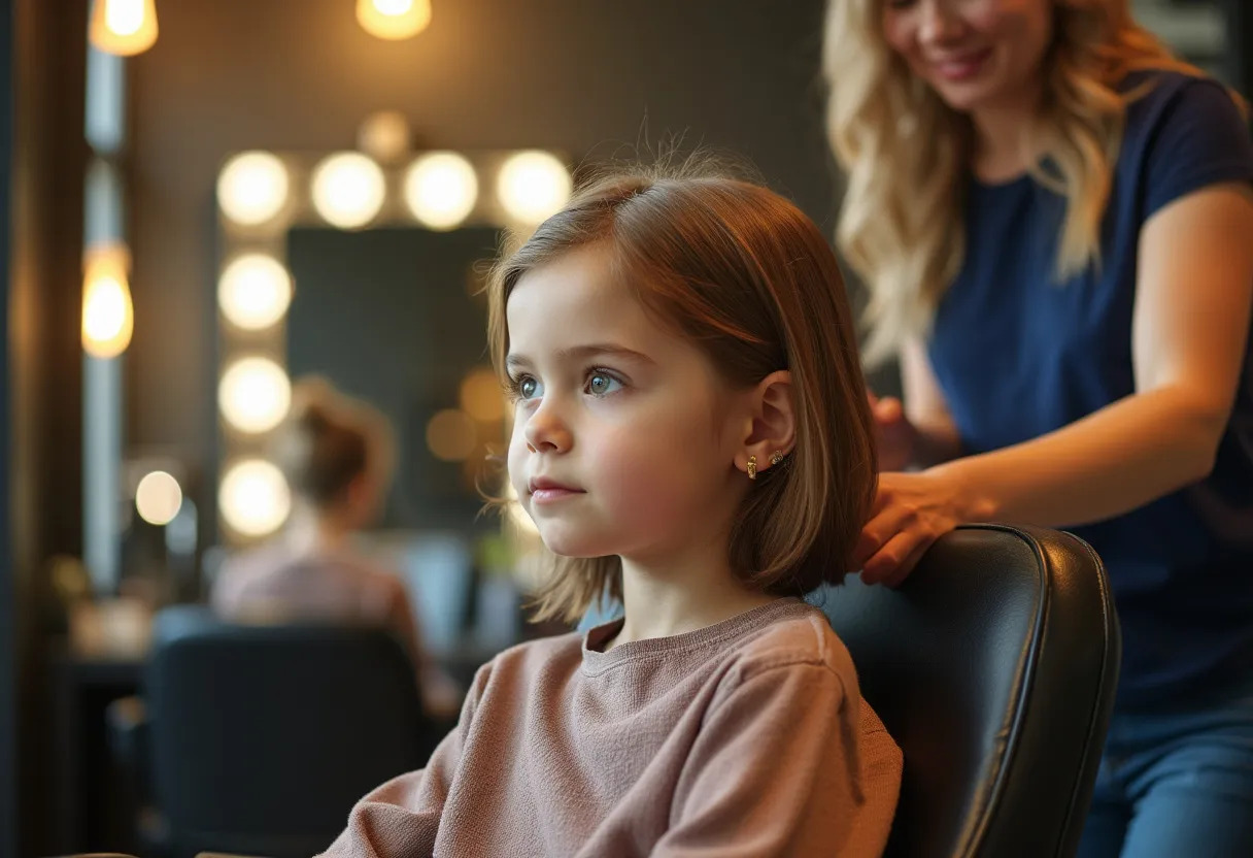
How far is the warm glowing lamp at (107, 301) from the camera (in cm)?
353.3
